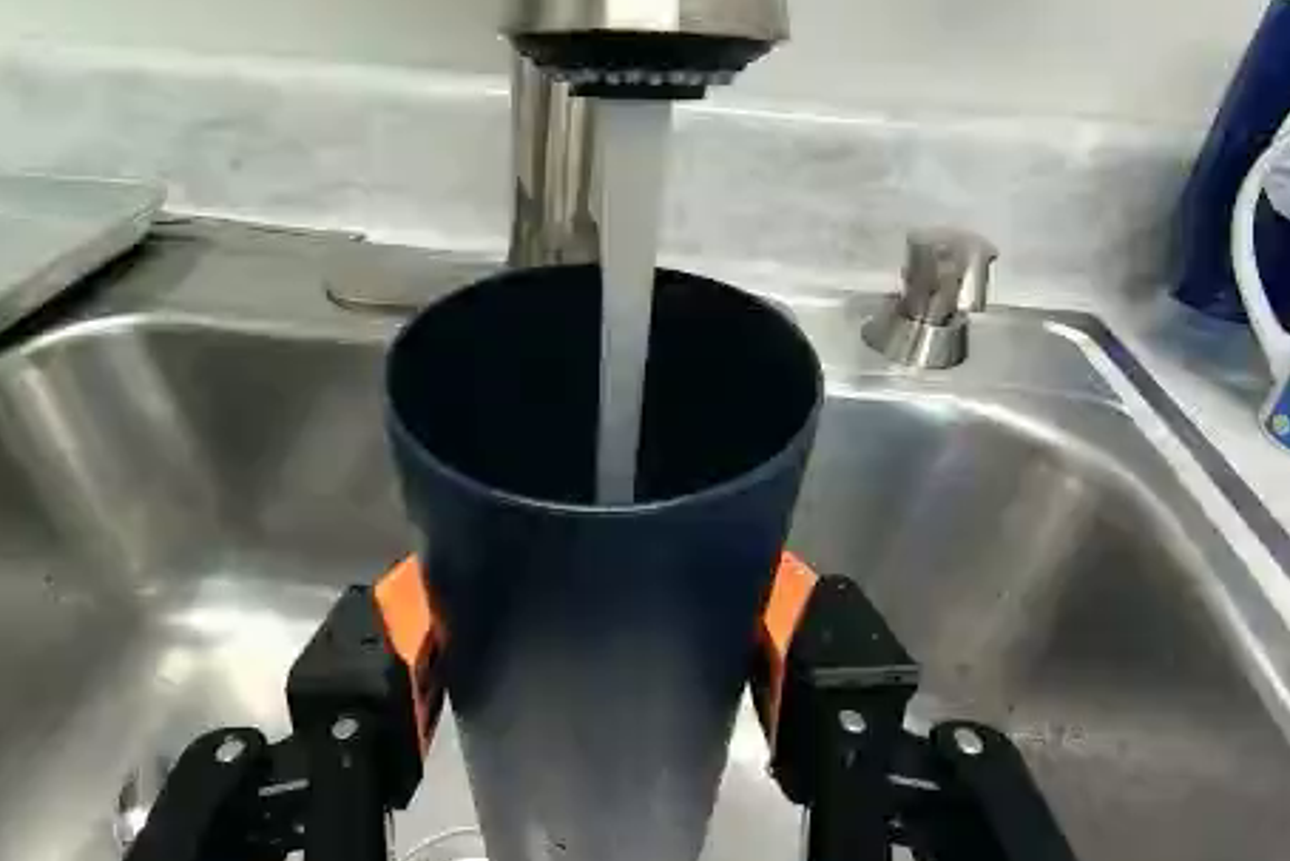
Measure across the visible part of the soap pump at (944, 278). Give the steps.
Physical size ≈ 6.9 cm
Opposite edges: (903, 364), (968, 231)
Size in the image = √((968 − 903)² + (364 − 231)²) = 148 px
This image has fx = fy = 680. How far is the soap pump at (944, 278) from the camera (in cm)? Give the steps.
Depth = focal length × physical size / size in the image = 680 × 6.9 / 148 = 31.7 cm
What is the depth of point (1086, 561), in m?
0.299
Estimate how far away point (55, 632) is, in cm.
35.5
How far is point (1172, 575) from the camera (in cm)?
26.1
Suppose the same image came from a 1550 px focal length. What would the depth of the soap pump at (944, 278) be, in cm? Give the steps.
Depth = focal length × physical size / size in the image = 1550 × 6.9 / 148 = 72.3 cm
